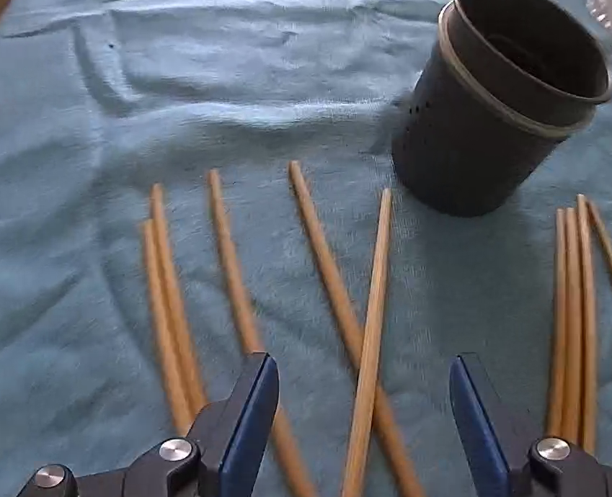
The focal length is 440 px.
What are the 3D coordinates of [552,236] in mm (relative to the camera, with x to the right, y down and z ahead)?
(143, -7, 230)

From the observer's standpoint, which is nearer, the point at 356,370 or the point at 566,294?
the point at 356,370

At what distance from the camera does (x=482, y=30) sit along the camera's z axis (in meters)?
0.184

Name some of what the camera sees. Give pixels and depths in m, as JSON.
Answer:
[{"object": "dark holder", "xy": [502, 105], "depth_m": 0.154}, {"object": "table", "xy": [224, 44], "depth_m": 0.267}]

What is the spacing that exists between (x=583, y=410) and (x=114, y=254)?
0.242 m

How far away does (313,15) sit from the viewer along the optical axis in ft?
0.955

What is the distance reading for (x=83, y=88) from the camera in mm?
239

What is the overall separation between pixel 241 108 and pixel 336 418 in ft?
0.561

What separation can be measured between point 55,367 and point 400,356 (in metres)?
0.156

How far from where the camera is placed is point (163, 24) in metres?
0.272

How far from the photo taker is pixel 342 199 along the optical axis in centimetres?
22.4

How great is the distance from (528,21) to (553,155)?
11.1 cm

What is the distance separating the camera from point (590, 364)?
190 mm

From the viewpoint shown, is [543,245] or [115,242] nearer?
[115,242]

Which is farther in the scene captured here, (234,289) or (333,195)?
(333,195)

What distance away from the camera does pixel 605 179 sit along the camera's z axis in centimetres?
25.7

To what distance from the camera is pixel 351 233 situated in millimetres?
215

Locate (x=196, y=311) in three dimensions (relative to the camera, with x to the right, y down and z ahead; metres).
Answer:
(-0.048, 0.027, 0.189)
